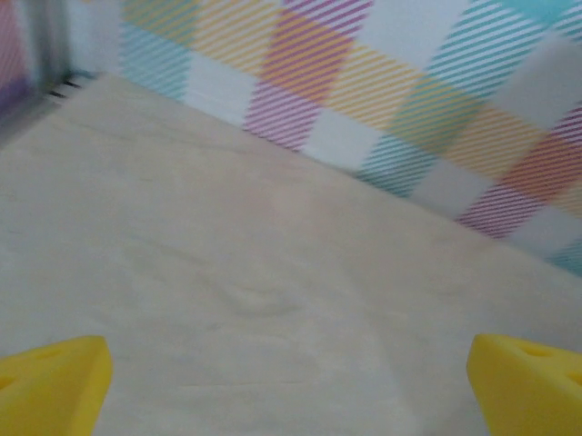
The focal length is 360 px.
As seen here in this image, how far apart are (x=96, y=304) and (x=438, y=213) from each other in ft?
1.536

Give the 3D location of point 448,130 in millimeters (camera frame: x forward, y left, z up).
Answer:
(449, -206, 113)

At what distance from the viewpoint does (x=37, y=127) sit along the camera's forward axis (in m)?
0.373

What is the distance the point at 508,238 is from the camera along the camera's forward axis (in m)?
0.552

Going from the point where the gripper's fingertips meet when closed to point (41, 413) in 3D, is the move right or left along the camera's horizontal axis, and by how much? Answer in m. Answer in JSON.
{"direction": "left", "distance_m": 0.048}

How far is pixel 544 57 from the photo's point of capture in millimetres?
375

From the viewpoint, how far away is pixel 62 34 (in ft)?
1.432

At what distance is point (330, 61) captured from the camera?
0.415 m

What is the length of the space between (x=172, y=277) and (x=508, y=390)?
0.283 m

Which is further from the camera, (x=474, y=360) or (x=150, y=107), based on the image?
(x=150, y=107)

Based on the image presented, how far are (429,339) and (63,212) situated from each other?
14.98 inches

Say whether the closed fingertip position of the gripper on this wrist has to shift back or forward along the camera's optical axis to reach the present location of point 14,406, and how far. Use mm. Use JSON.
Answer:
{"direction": "back", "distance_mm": 30}

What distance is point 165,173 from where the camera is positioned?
1.294ft

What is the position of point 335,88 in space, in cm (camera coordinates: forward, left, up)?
(43.7, -6.0, 16.0)

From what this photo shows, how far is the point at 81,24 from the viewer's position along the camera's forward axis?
433 mm

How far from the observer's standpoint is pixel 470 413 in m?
0.333

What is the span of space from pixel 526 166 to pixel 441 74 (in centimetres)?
17.9

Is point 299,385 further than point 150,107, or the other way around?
point 150,107

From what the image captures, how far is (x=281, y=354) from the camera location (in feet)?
1.005

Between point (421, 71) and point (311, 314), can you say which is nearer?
point (311, 314)

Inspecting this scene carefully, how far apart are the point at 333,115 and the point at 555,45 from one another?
0.242 meters

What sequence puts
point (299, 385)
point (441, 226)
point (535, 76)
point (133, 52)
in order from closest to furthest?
point (299, 385)
point (535, 76)
point (133, 52)
point (441, 226)

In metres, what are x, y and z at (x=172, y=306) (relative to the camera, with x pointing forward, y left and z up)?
(0.300, 0.096, -0.074)

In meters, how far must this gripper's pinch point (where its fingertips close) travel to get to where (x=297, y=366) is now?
0.231

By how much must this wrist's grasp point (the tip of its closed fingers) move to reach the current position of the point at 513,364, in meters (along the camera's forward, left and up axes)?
(-0.016, -0.049, 0.004)

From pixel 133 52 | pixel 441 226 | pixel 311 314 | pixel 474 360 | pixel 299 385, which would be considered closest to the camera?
pixel 474 360

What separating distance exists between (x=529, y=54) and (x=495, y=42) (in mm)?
40
